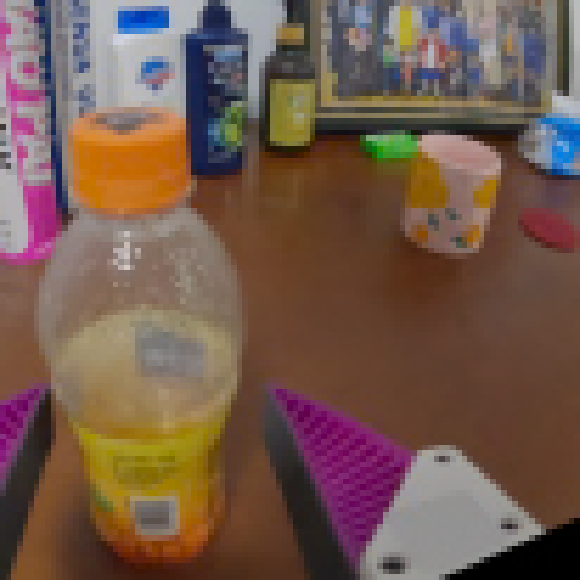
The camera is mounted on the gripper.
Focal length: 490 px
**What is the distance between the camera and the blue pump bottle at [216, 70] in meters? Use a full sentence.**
The distance between the camera and the blue pump bottle at [216, 70] comes out to 0.498 meters.

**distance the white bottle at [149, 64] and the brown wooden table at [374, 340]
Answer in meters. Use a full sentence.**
The 3D distance between the white bottle at [149, 64] and the brown wooden table at [374, 340] comes to 0.338 meters.

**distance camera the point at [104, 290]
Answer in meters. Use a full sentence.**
From where the picture was taken, the point at [104, 290] is about 0.120 meters away.

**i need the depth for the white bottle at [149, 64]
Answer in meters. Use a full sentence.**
Looking through the camera, the white bottle at [149, 64] is about 0.440 meters away.

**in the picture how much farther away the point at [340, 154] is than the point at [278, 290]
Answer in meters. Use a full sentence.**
The distance from the camera to the point at [340, 154] exceeds that to the point at [278, 290] by 0.258 meters.

